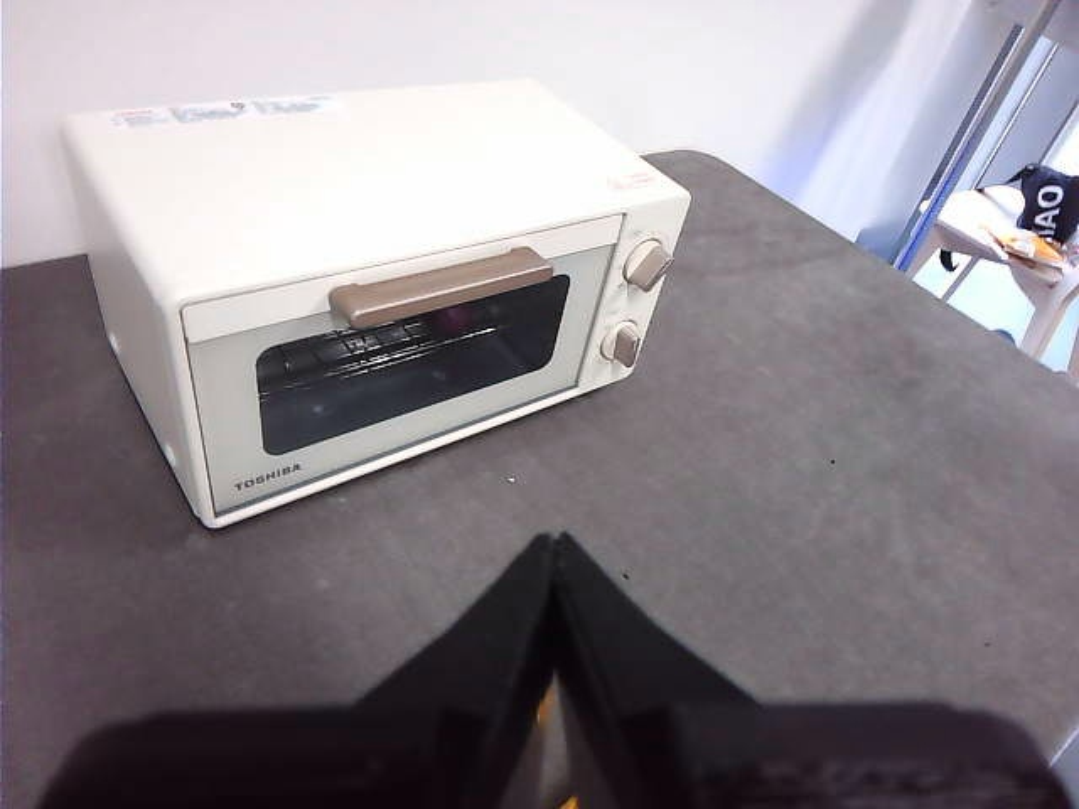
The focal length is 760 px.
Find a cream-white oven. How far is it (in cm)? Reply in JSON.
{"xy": [346, 282], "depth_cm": 41.5}
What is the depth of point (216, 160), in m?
0.463
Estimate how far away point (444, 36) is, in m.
0.796
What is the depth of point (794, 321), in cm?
83.3
